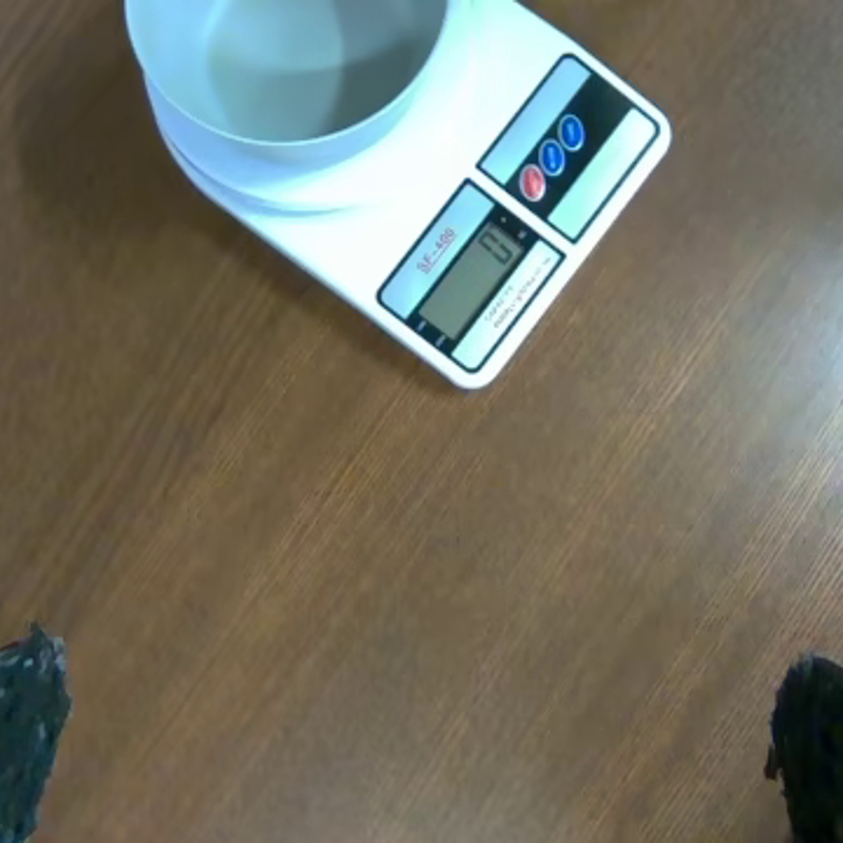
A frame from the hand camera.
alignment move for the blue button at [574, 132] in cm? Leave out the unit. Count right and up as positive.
6.3, 4.0
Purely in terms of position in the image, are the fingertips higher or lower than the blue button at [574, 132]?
lower
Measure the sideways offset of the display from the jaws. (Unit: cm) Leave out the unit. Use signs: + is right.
2.6
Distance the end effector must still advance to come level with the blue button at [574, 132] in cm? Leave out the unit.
28.7
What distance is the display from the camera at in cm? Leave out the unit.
33.2
